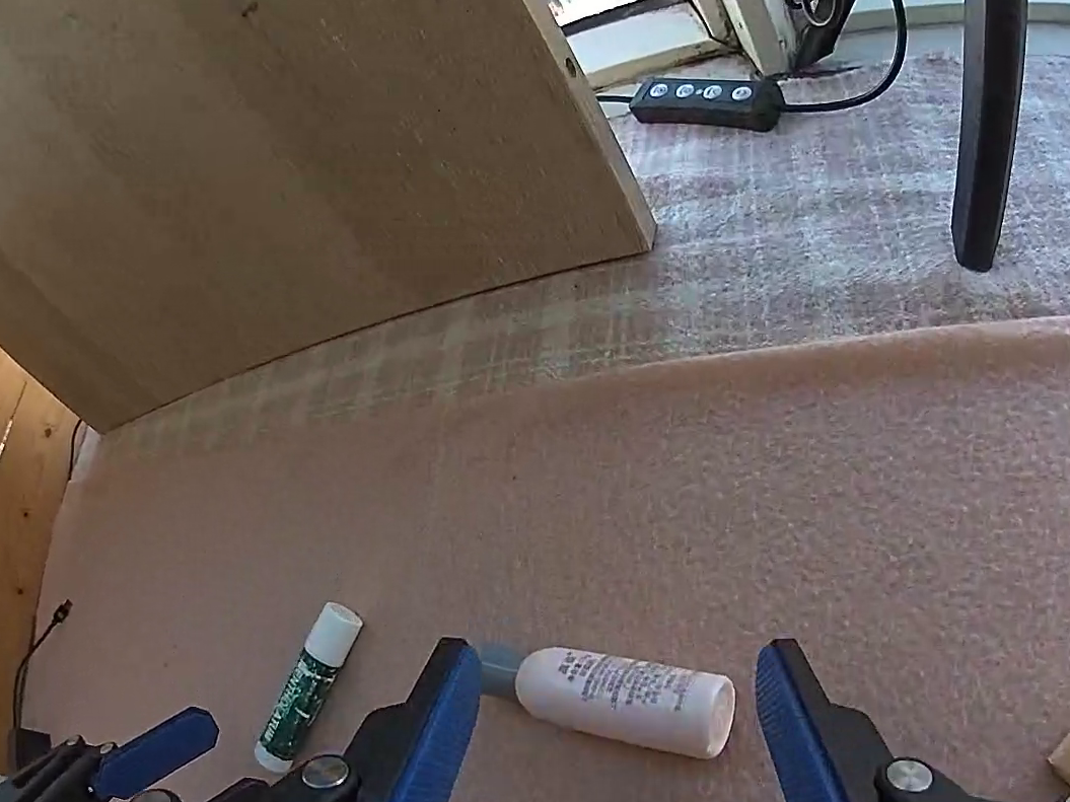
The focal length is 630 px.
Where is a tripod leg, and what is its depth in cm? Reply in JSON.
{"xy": [988, 31], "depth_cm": 11.3}
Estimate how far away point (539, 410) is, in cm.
20.9
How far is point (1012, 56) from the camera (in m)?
0.12
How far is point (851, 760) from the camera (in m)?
0.08
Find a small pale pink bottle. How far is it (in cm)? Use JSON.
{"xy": [628, 698], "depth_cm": 14.2}
